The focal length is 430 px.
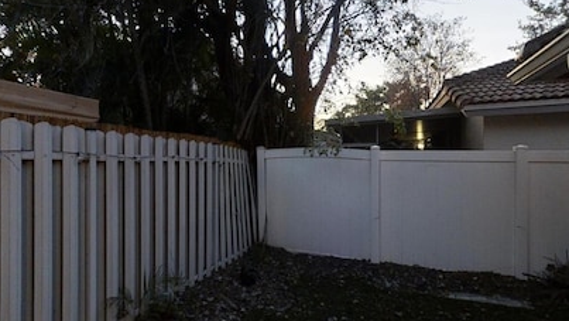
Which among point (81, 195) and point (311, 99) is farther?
point (311, 99)

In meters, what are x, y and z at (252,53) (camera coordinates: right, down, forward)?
(-0.48, -1.52, 6.31)

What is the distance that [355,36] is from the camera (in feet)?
23.5

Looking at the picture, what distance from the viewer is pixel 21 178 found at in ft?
7.46

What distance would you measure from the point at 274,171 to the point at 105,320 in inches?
145

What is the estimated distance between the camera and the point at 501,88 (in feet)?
26.2

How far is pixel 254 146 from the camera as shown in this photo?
6591 mm

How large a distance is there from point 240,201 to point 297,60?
246cm

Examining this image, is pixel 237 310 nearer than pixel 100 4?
Yes

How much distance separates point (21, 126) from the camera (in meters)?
2.27

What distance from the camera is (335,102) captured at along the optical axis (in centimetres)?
852

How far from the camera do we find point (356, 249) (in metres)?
5.68

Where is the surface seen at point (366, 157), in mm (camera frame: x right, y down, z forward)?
(1055, -24, 5707)

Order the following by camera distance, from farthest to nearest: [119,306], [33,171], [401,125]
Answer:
[401,125]
[119,306]
[33,171]

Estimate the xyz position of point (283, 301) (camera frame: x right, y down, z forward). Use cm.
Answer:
(-2, 134, 400)

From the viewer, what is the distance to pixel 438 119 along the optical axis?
10.3 meters

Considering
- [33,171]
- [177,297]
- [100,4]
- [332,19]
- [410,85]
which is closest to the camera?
[33,171]

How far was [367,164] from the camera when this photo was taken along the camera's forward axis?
18.6 feet

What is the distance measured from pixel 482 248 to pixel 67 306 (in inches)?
179

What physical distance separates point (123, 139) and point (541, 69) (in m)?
3.38

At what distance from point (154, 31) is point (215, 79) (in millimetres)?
1323

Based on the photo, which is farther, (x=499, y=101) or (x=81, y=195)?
(x=499, y=101)

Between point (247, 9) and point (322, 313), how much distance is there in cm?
428
